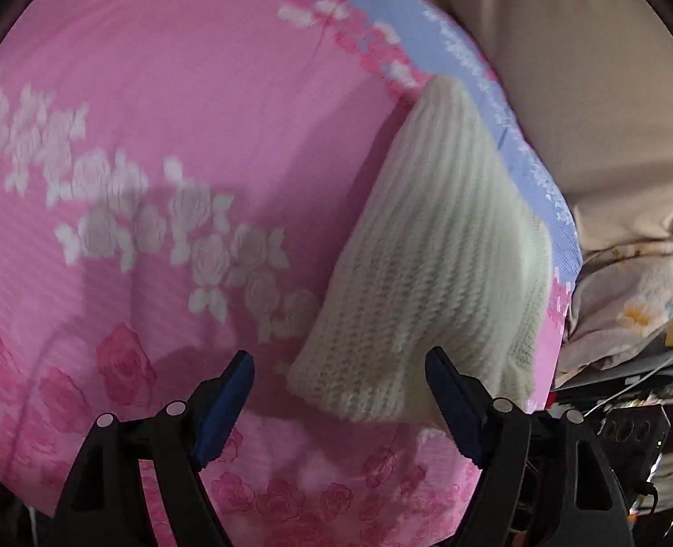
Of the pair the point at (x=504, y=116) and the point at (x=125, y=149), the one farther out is the point at (x=504, y=116).
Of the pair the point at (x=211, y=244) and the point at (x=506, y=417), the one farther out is the point at (x=211, y=244).
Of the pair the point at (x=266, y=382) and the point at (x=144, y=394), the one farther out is the point at (x=266, y=382).
